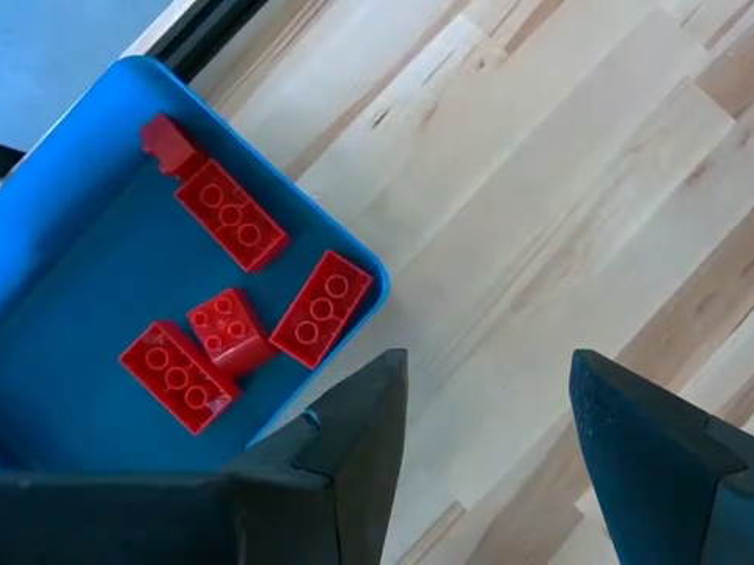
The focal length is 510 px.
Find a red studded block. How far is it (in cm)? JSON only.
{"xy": [239, 350], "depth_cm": 30.0}
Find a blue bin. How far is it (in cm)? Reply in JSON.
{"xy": [82, 259], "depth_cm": 32.0}
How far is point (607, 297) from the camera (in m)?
0.320
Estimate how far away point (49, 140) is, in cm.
25.8
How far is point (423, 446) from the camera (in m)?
0.319
